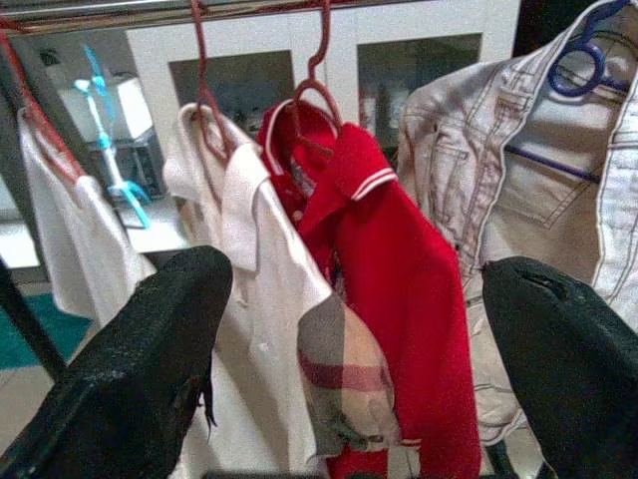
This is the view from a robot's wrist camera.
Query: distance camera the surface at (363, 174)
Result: 27.2 centimeters
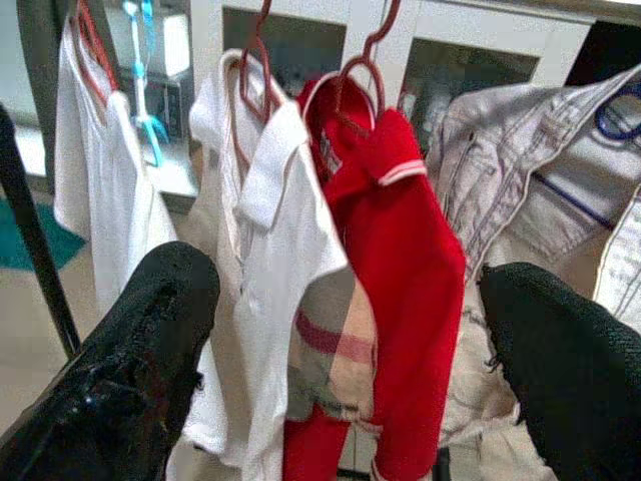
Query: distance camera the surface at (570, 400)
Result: 7.4 centimeters
